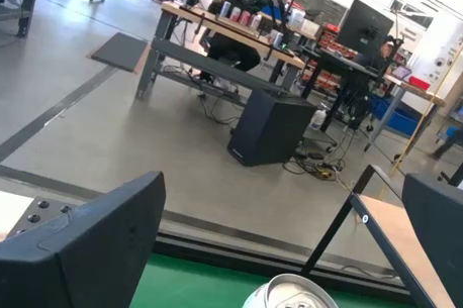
### For alignment with the canned beverage at column 289, row 292, how should the TCP move across and up or down in its own frame, in cm? Format: JSON Count left and up as positive.
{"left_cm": -2.7, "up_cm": -23.7}

